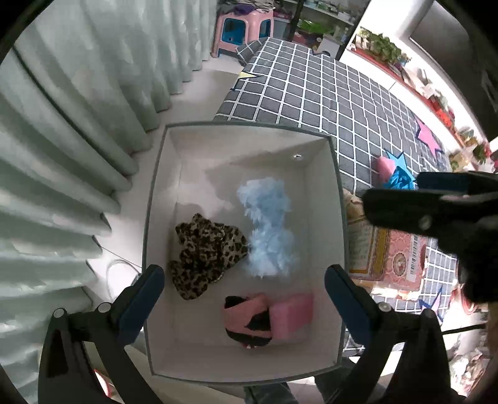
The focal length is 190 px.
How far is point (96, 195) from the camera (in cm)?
61.3
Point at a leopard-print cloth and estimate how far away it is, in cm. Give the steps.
Position in the image: (205, 252)
Edges: (178, 224), (222, 277)
Span in pixels = sqrt((222 - 178)^2 + (277 - 224)^2) = 69 px
True span ≈ 8.7 cm
Distance = focal length * true span / span in pixels = 190 * 8.7 / 69 = 24.0 cm
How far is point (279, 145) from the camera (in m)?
0.244
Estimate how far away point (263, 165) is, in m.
0.292
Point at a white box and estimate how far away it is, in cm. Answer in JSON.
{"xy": [243, 126], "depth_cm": 20.7}
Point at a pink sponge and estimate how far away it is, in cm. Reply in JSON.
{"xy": [293, 314], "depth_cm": 20.0}
